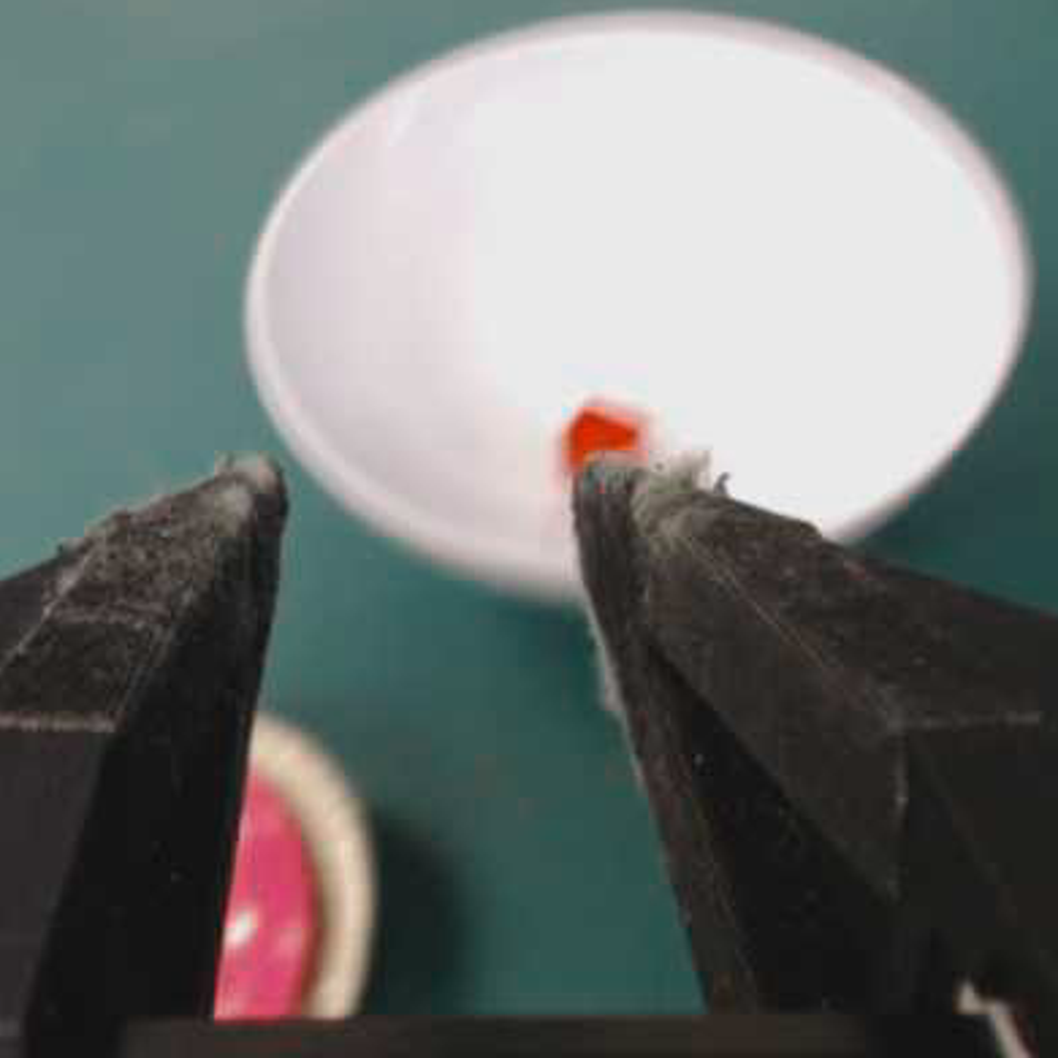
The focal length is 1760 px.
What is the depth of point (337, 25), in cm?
53.2
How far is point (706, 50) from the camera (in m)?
0.42
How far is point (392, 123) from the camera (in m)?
0.41
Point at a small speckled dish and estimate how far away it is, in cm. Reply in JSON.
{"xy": [709, 223], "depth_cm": 43.2}
